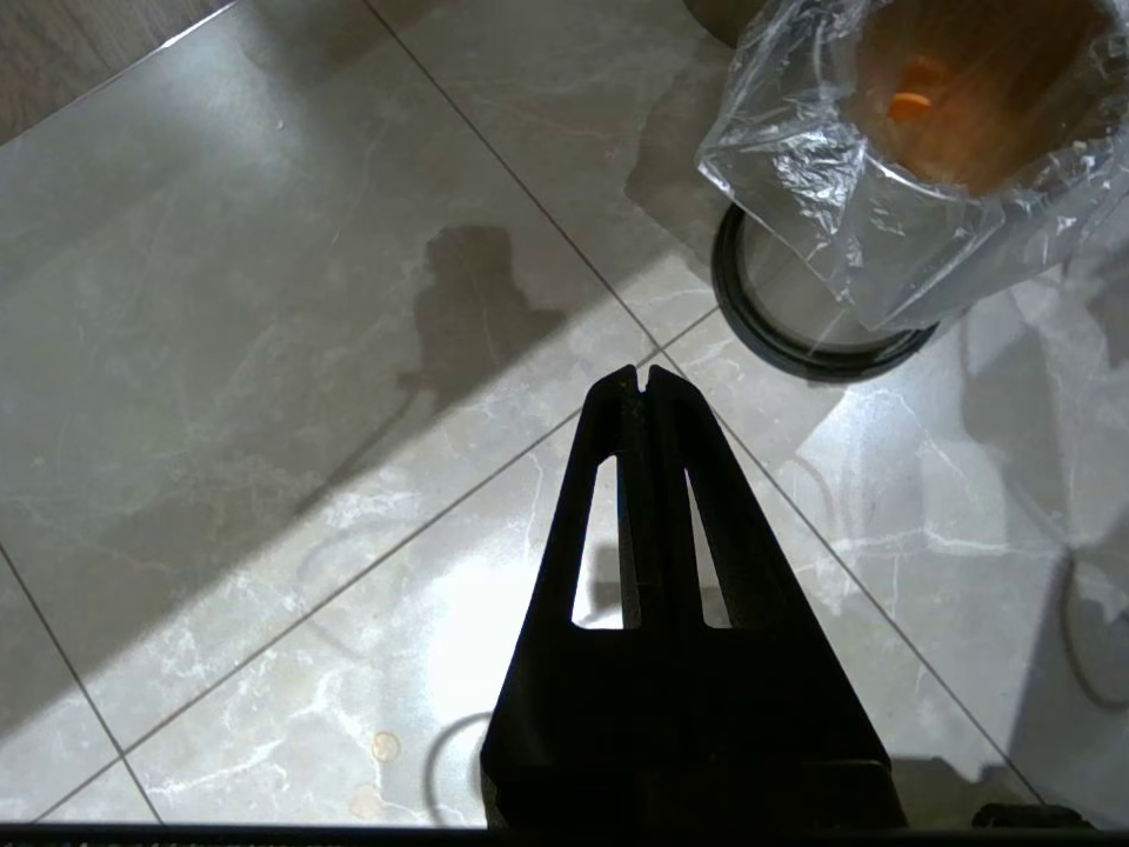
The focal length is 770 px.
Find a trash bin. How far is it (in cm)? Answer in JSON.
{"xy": [929, 139], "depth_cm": 66.7}
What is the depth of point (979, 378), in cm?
76.4
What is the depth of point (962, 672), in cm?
70.0
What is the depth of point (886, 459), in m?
0.750
